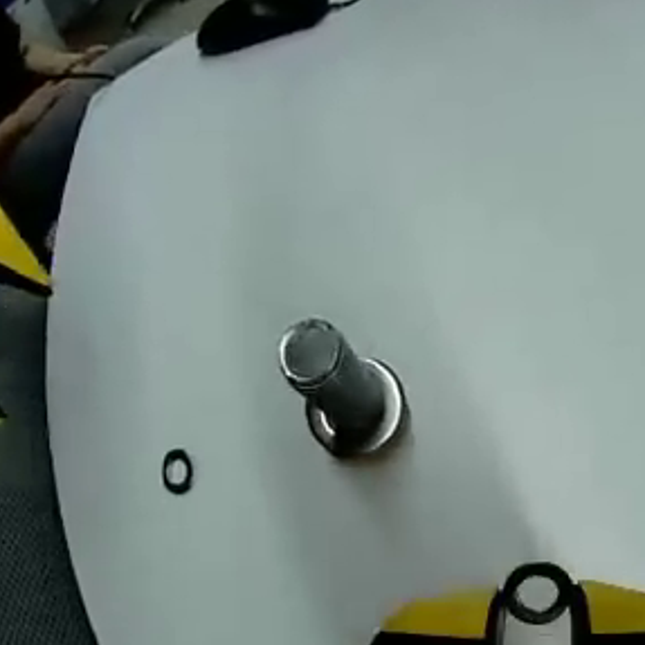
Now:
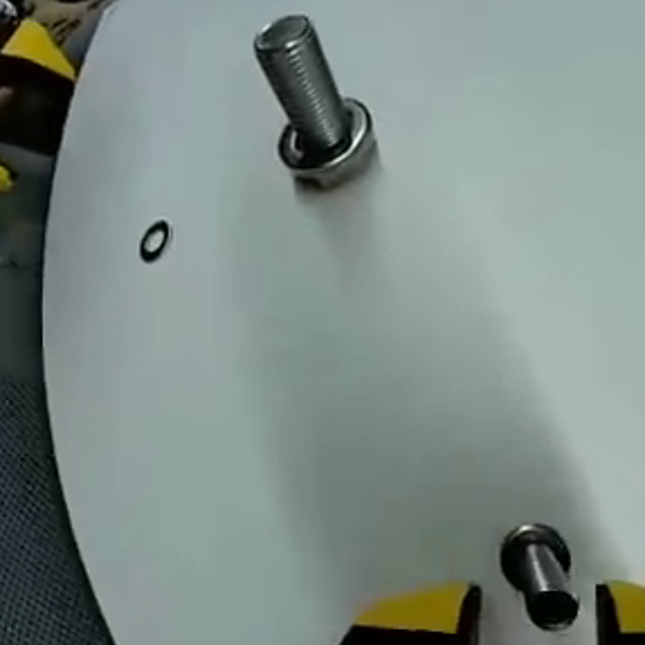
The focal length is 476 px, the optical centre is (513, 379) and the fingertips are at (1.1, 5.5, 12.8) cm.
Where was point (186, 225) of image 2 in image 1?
[210, 459]
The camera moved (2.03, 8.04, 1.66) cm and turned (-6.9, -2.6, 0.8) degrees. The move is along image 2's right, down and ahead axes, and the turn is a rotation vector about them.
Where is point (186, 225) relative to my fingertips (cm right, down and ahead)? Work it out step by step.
In image 1: (210, 459)
Lens distortion: too large to triangulate
Depth: about 16.0 cm
Right of the camera: about -14.0 cm
Down from the camera: about -6.6 cm
From the fingertips = (right, down, depth) - fingertips = (-14.0, -6.6, 16.0) - (1.1, 5.5, 12.8) = (-15.1, -12.1, 3.2) cm
Between the fingers? no
